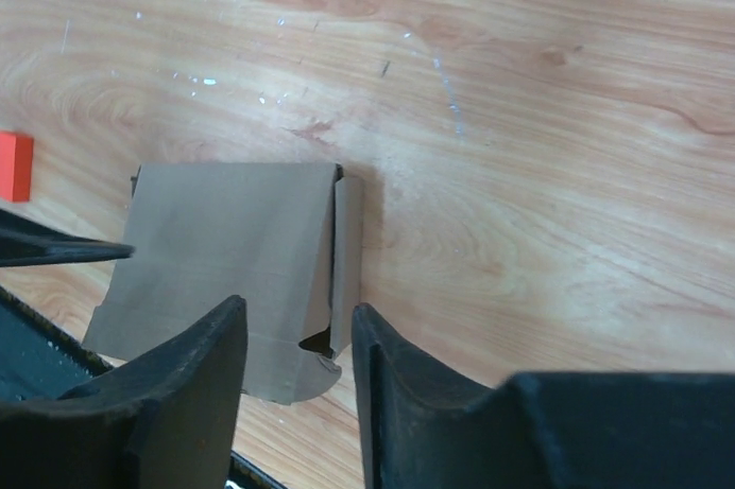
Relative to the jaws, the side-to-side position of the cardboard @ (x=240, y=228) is 3.0 cm to the left.
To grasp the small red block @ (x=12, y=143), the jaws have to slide left.
